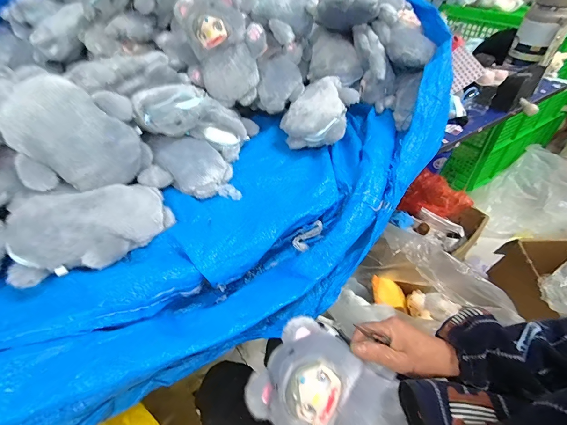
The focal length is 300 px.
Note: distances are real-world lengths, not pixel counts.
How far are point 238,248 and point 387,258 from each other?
479mm

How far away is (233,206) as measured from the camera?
0.486 metres

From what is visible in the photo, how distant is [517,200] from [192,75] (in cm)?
114.8

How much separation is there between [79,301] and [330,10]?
627 millimetres

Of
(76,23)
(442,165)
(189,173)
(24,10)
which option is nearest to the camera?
(189,173)

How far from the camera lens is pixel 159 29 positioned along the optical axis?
25.20 inches

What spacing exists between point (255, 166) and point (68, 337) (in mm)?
378

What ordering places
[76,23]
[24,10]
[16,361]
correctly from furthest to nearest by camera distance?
[24,10]
[76,23]
[16,361]

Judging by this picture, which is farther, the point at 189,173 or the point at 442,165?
the point at 442,165

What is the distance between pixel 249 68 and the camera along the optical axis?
0.582m

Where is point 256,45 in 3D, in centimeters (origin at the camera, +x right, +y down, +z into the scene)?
(-5.2, -32.4, 57.3)

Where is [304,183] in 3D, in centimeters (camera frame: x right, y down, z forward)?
(3.6, -4.9, 50.6)

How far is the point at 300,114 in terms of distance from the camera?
559 millimetres

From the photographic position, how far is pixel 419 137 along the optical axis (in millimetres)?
506

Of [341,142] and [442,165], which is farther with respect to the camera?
[442,165]

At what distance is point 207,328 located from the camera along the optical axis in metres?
0.361

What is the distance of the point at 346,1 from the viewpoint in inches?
20.43

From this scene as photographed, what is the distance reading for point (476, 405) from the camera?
0.295 metres

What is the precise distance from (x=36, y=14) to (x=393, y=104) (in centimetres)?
90.9

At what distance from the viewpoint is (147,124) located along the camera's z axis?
1.535 ft

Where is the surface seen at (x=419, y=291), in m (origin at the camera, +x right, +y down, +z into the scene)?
(0.389, 0.227, 0.846)

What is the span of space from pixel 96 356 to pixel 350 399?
0.282 meters

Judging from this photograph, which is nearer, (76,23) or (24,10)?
(76,23)
